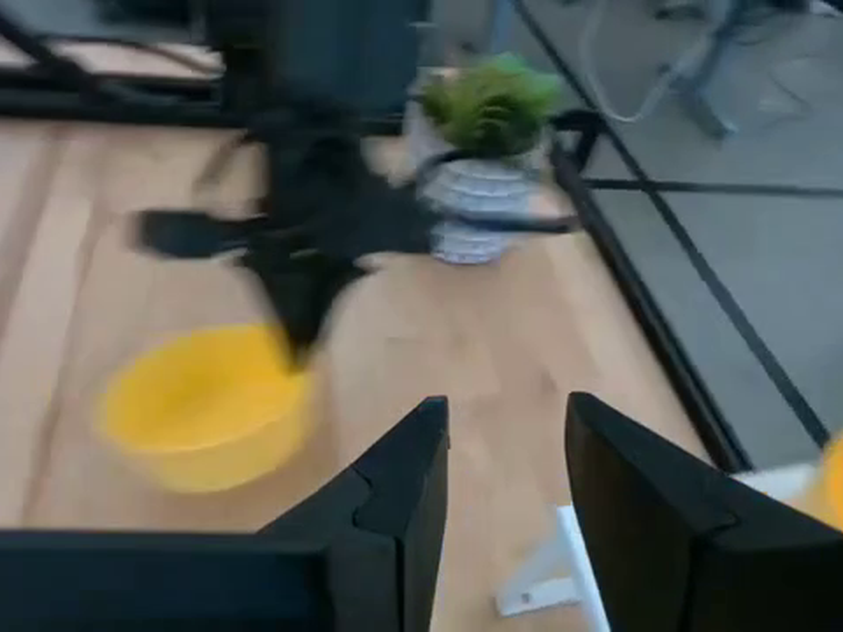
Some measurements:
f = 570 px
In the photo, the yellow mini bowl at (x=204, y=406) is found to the left of the gripper.
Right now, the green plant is 41.1 cm from the gripper tips.
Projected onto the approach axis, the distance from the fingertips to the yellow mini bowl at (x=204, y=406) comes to 23.0 cm.
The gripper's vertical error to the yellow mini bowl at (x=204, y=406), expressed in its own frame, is 12.7 cm down.
